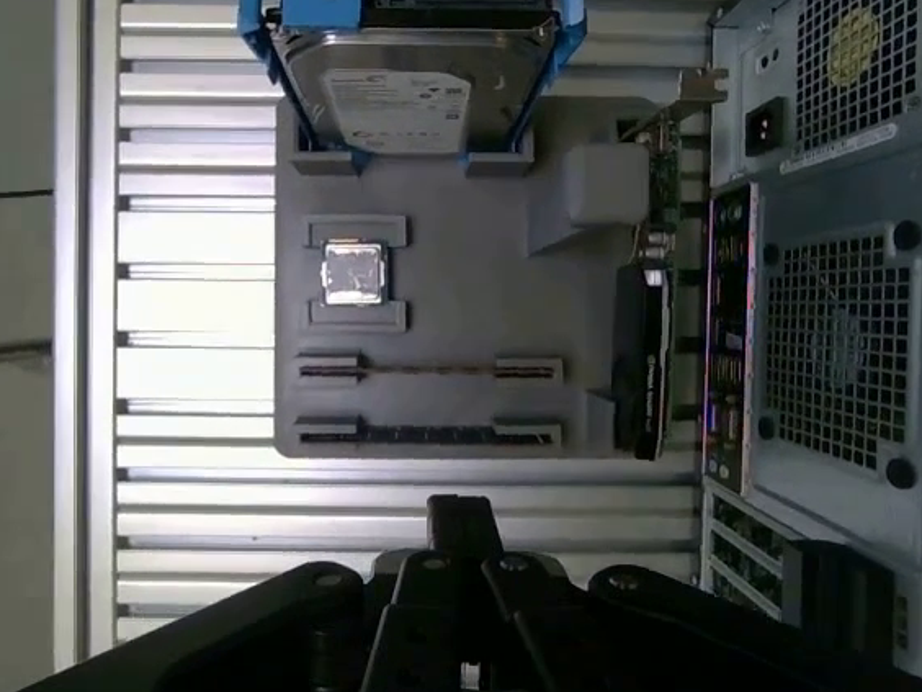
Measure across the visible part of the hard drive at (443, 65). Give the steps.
Real size ~ 11.1 cm
Opposite edges: (262, 60), (559, 69)
Size in the image = sqrt((559 - 262)**2 + (69 - 60)**2) = 297 px
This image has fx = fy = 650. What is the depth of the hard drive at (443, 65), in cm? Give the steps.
Distance = focal length * real size / size in the image = 650 * 11.1 / 297 = 24.3 cm
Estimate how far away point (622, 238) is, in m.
0.364
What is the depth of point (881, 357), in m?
0.231
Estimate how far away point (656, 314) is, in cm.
29.3
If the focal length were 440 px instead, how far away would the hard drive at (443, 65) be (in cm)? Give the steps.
Distance = focal length * real size / size in the image = 440 * 11.1 / 297 = 16.4 cm
